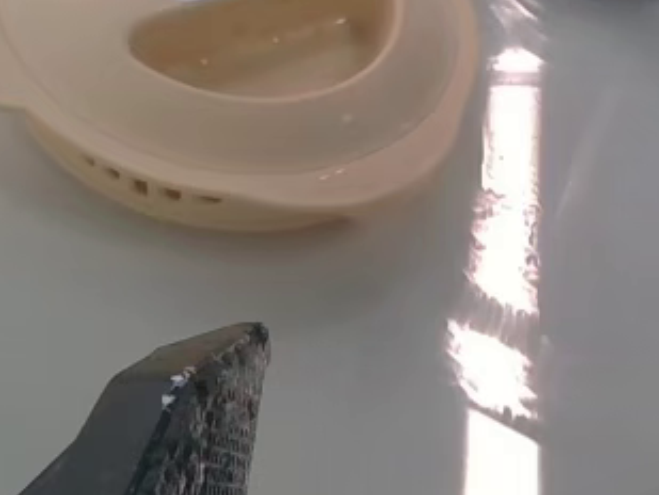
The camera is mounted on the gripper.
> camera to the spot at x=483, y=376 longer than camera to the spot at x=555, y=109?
No.
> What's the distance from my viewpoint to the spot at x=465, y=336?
About 21.0 centimetres.
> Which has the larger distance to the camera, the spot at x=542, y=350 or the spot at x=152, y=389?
The spot at x=542, y=350.
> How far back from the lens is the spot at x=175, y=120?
About 19.8 centimetres.
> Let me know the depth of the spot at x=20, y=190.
About 21.0 centimetres.
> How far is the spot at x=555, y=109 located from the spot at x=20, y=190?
About 15.4 centimetres.
